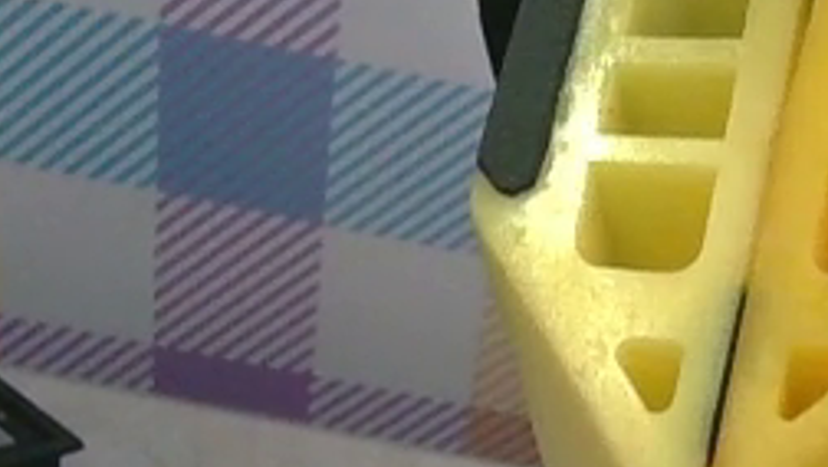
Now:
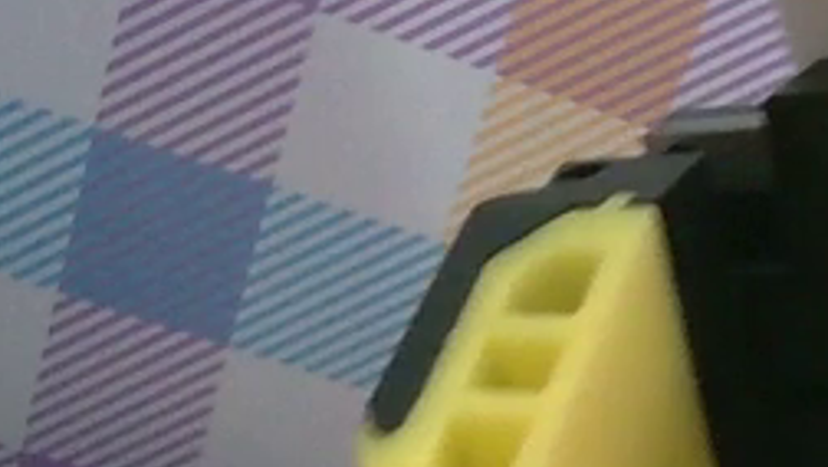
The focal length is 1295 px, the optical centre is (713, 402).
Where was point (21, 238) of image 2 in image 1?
[114, 143]
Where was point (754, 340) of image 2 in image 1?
hidden
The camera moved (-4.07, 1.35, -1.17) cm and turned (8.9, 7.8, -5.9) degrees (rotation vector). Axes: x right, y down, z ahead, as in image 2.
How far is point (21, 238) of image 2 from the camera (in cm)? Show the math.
Match in image 1: (114, 143)
Lens distortion: small
With the camera's turn undone = (114, 143) rotated by (-8.9, -7.8, 5.9) degrees = (-76, 264)
Shift in x = -76 - 21 = -97 px
Pixels from centre = -76 - 713 = -789 px
Depth = (focal length * move right - pixels from centre * move ahead) / shift = (1295 * (-4.07) - (-789) * (-1.17)) / (-97) = (-5270.65 - 923.13) / (-97) = -6193.78 / (-97) = 63.9 cm
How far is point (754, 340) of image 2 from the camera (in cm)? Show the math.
Match in image 1: hidden, so can't triangulate
Depth: about 17.1 cm
